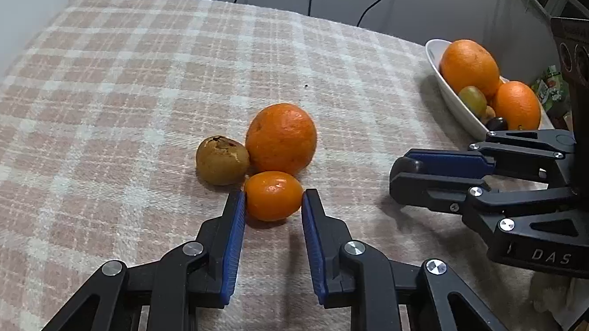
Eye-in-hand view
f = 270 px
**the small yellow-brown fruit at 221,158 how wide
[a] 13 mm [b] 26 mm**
b

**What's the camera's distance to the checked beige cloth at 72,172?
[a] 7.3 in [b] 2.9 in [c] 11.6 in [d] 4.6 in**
d

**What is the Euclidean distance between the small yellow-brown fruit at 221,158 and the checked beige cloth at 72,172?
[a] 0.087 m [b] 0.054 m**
a

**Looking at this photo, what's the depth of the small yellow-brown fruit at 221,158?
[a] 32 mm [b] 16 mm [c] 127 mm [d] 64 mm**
c

